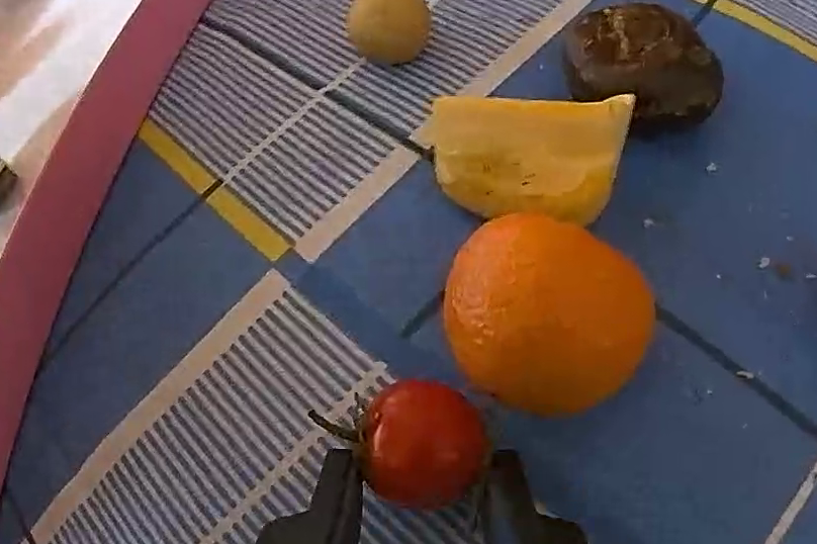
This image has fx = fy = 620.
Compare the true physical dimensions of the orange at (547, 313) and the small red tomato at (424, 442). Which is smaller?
The small red tomato.

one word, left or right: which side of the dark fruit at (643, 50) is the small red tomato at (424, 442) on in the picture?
Left.

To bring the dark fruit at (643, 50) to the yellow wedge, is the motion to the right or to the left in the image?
Left.

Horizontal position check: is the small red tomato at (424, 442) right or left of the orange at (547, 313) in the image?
Left.

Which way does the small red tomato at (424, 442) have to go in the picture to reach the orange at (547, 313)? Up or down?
Up.

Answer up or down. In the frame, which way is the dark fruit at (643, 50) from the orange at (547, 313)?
Up.

